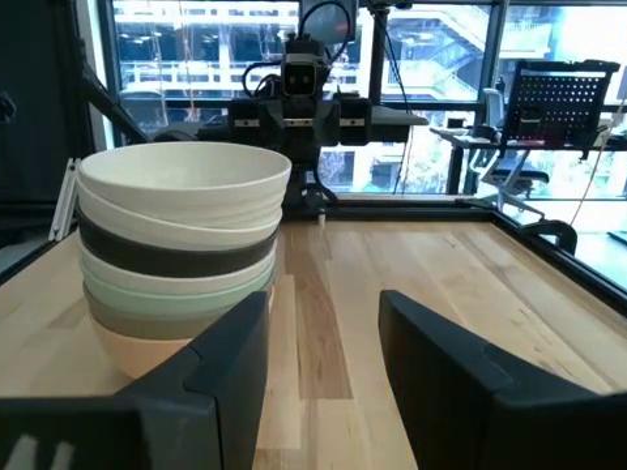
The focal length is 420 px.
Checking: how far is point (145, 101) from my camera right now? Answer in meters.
3.51 meters.
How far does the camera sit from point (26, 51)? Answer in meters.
2.62 meters.
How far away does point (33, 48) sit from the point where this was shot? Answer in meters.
2.65 meters.
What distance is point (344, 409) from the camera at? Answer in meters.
0.34 meters.
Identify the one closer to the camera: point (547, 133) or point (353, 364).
Point (353, 364).
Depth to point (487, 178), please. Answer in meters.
3.54 meters.
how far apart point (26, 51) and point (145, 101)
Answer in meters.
0.99 meters.
